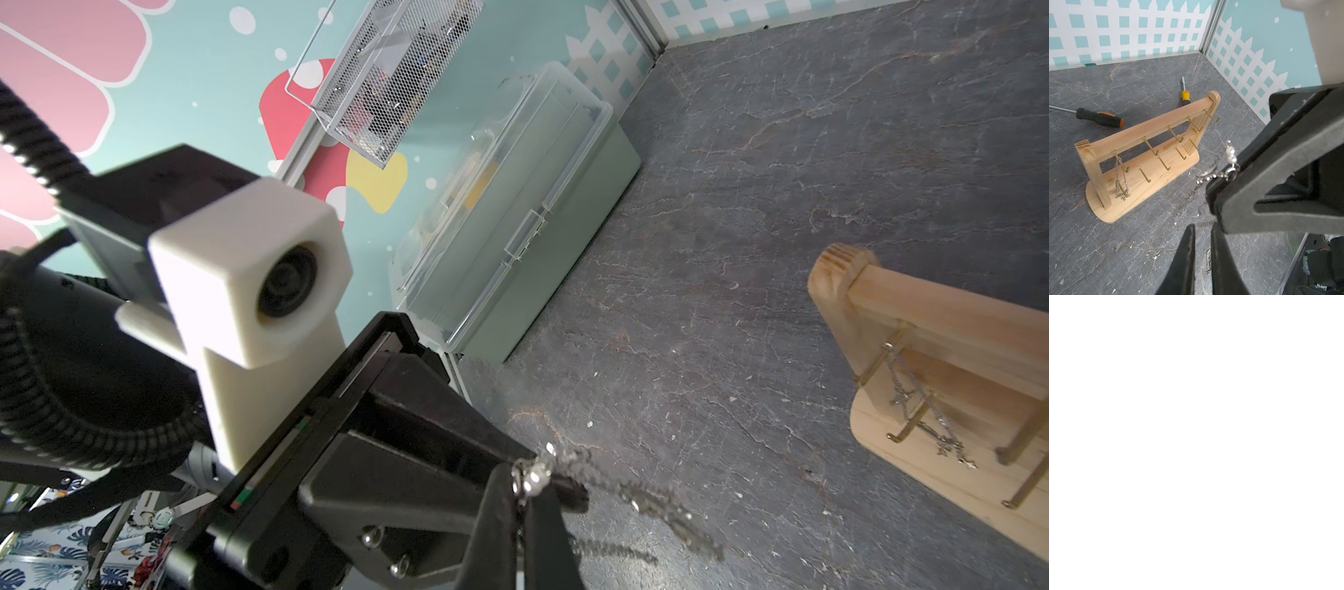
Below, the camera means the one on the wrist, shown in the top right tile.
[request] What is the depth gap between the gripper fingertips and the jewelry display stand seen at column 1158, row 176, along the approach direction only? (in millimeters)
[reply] 236
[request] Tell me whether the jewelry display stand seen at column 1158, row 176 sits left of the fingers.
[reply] yes
